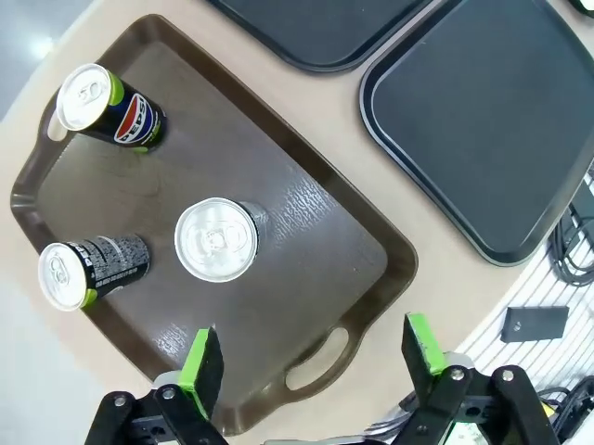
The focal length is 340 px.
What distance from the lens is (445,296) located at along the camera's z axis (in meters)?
0.321

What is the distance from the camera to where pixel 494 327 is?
477 millimetres

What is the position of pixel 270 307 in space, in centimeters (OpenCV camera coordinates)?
(-2.6, 7.8, 32.2)

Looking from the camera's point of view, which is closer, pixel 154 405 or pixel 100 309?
pixel 154 405

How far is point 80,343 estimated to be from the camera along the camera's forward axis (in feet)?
1.094

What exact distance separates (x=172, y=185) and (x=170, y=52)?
14.5 centimetres

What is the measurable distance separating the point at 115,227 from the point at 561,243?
0.653 metres

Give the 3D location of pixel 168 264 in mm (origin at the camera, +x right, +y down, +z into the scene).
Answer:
(-129, 38, 320)

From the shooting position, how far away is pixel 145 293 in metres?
0.323

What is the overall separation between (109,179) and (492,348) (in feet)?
2.004

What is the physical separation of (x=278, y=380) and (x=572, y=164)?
0.426 metres

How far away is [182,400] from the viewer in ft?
0.329

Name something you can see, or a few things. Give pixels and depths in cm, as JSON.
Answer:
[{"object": "brown tray", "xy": [306, 278], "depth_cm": 32.0}]

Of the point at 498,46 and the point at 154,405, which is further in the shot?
the point at 498,46

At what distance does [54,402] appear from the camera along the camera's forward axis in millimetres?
346

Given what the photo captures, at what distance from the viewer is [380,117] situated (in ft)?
1.009

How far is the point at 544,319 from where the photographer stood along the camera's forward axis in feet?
1.539
